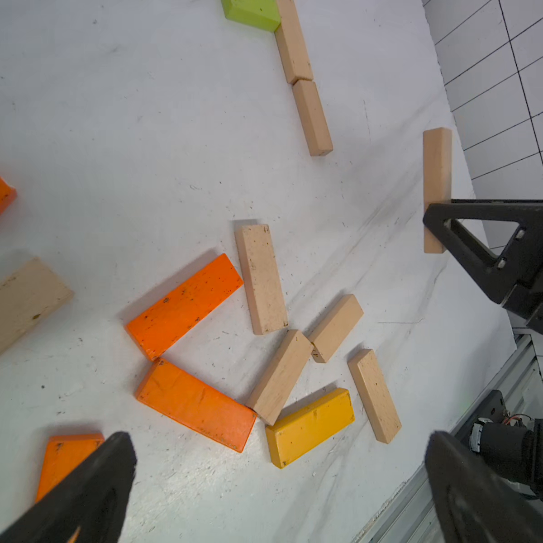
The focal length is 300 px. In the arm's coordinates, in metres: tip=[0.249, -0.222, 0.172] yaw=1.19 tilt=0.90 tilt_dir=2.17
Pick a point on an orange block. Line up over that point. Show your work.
Orange block: pixel (178, 394)
Going straight down, the gripper lands at: (153, 396)
Error right in the picture ≈ 0.017 m
Error up in the picture ≈ -0.001 m
Picture right, in the arm's axes = (cos(yaw), sin(yaw)) = (cos(1.19), sin(1.19)) = (0.372, 0.928)
Picture up, in the arm's axes = (-sin(yaw), cos(yaw)) = (-0.928, 0.372)
Move = error right × picture right + error up × picture up = 0.017 × (0.372, 0.928) + (-0.001) × (-0.928, 0.372) = (0.007, 0.015) m
New position = tip + move = (0.249, -0.222) + (0.007, 0.015) = (0.256, -0.207) m
Length of the move = √(0.007² + 0.015²) = 0.017 m
Already lined up (within 0.02 m)? 0.017 < 0.02, so yes
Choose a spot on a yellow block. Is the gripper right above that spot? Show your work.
Yellow block: pixel (298, 432)
Going straight down, the gripper lands at: (153, 396)
Error right in the picture ≈ 0.123 m
Error up in the picture ≈ -0.037 m
Picture right, in the arm's axes = (cos(yaw), sin(yaw)) = (cos(1.19), sin(1.19)) = (0.372, 0.928)
Picture up, in the arm's axes = (-sin(yaw), cos(yaw)) = (-0.928, 0.372)
Move = error right × picture right + error up × picture up = 0.123 × (0.372, 0.928) + (-0.037) × (-0.928, 0.372) = (0.080, 0.100) m
New position = tip + move = (0.249, -0.222) + (0.080, 0.100) = (0.329, -0.122) m
Length of the move = √(0.080² + 0.100²) = 0.128 m
Lined up (within 0.02 m)? 0.128 ≥ 0.02, so no
